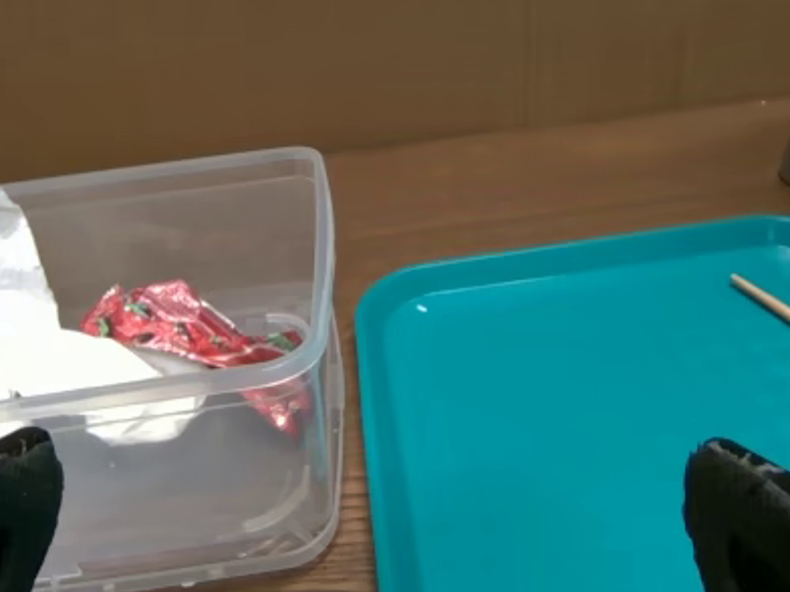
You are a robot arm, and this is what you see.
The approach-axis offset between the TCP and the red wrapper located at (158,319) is 220mm.
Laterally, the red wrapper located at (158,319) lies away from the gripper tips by 115mm to the left.
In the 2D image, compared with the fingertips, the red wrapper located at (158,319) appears higher.
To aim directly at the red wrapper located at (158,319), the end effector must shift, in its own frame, down.
